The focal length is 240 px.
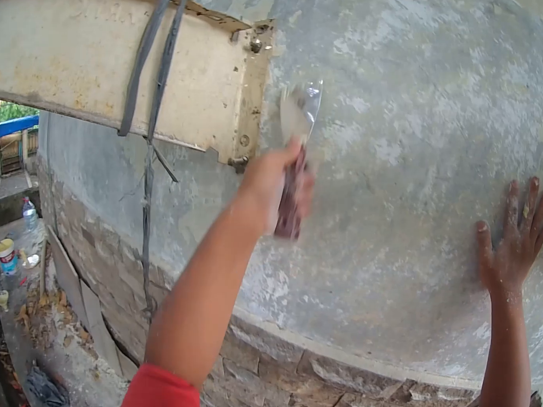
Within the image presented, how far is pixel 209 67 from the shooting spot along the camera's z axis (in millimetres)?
280

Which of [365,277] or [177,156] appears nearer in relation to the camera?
[365,277]

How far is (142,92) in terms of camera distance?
213 mm

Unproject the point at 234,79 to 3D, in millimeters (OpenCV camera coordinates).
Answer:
(-61, -186, 328)

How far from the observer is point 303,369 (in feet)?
1.30

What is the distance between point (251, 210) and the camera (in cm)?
24.2

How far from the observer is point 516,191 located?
18.5 centimetres

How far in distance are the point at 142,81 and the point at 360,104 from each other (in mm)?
261

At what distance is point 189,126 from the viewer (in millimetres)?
289

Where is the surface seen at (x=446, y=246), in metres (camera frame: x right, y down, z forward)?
(0.232, 0.058, 0.258)

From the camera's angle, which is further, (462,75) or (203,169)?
(203,169)

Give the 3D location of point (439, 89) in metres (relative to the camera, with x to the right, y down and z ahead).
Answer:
(0.202, -0.144, 0.221)

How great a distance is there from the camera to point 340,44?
265 mm

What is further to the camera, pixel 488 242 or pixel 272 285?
pixel 272 285

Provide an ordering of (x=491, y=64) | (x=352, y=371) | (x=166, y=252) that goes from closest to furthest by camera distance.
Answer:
(x=491, y=64) < (x=352, y=371) < (x=166, y=252)

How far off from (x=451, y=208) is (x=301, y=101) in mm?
243

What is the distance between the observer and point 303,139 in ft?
0.92

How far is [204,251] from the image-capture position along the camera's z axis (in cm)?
23.6

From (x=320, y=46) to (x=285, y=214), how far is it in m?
0.23

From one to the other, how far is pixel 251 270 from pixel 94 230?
737 millimetres

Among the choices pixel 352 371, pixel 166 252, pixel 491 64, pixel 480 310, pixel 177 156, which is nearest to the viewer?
pixel 491 64

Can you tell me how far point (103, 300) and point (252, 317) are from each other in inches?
40.04

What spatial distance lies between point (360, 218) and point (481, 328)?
293mm
